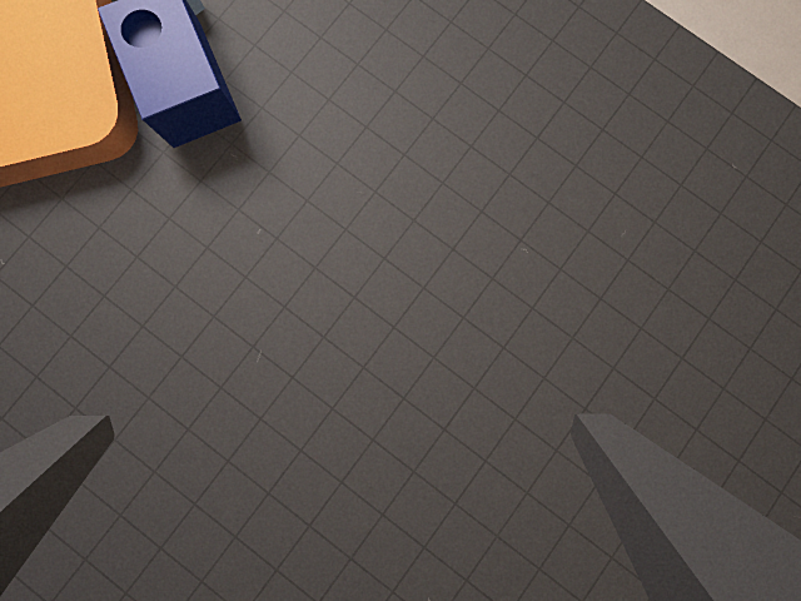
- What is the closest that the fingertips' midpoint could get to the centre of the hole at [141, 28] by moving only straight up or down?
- ~0.22 m.
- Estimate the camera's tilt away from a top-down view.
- ~6°.
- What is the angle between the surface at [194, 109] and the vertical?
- ~0°.
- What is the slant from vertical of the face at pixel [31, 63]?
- ~90°.
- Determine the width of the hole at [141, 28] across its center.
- ~0.02 m.
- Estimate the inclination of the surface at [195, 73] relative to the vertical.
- ~90°.
